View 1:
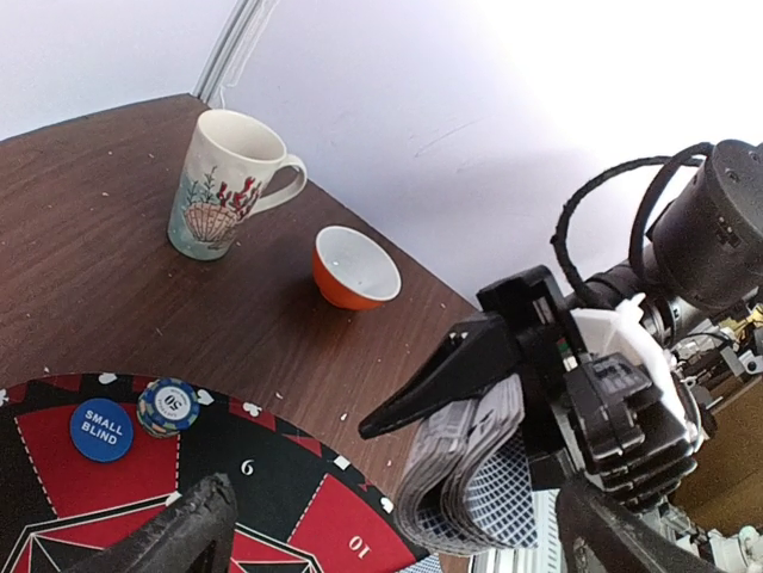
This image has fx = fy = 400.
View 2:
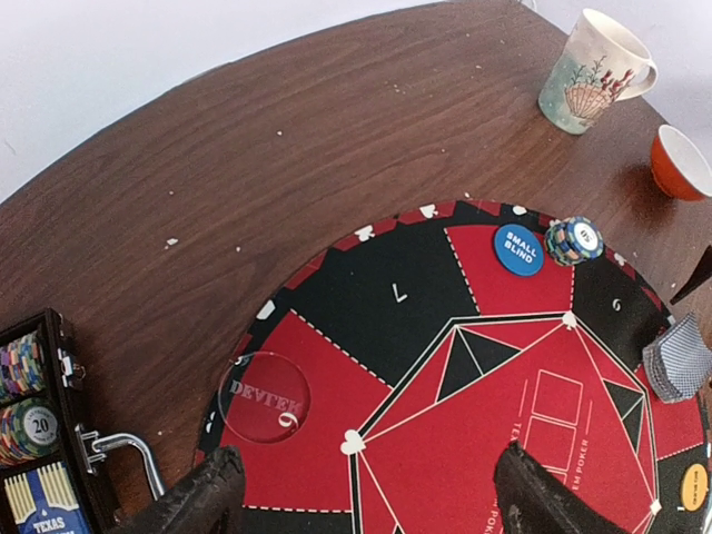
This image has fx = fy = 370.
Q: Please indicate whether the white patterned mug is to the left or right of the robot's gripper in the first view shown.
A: left
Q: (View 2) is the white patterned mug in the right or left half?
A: right
